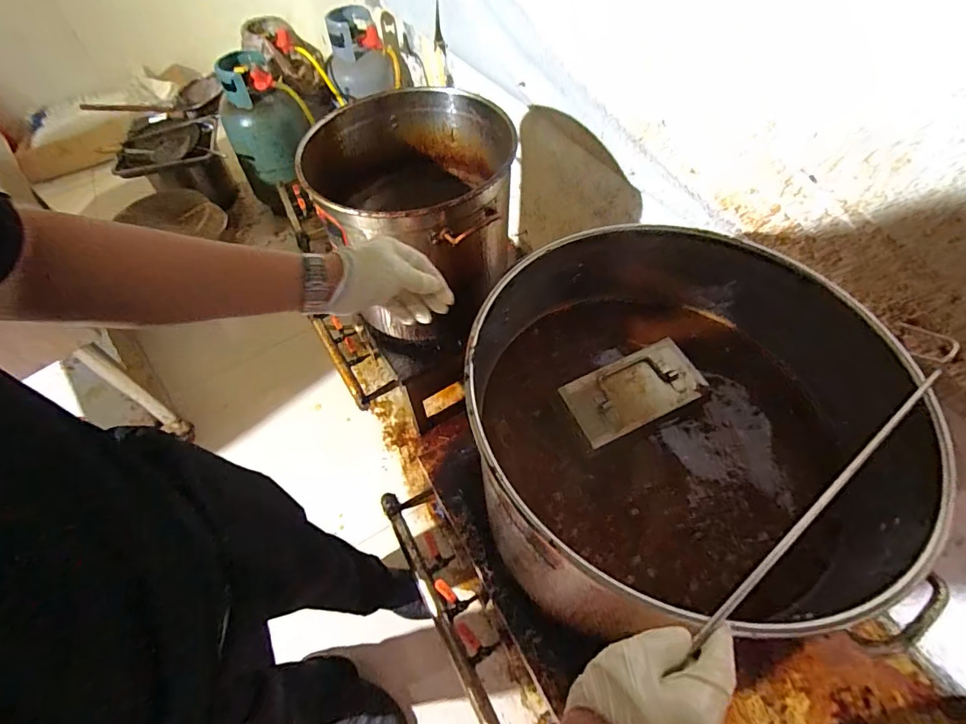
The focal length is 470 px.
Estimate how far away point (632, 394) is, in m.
0.678
